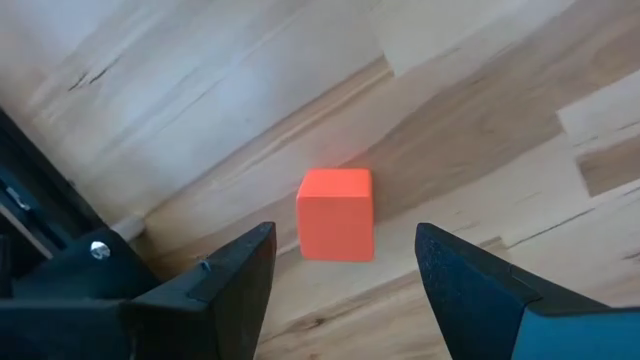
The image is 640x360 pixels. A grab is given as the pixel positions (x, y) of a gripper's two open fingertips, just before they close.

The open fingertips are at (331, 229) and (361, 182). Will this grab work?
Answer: No

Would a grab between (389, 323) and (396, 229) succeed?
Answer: No

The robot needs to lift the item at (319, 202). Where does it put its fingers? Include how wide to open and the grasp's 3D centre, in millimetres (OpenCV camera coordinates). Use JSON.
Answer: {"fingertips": [[285, 203], [399, 204]], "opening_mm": 52, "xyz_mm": [9, 10, 149]}

